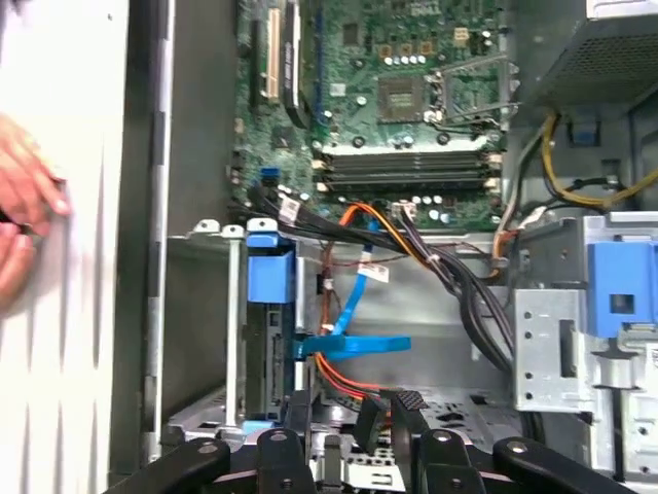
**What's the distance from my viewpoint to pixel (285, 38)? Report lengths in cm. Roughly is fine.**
About 32 cm from the camera.

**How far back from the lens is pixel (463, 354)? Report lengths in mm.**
365 mm or so.

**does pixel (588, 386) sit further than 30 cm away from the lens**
No

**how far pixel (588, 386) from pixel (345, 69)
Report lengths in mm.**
Roughly 322 mm in a straight line.

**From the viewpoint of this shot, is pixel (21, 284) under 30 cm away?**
No

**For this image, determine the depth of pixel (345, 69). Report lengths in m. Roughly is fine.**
Its depth is about 0.38 m.

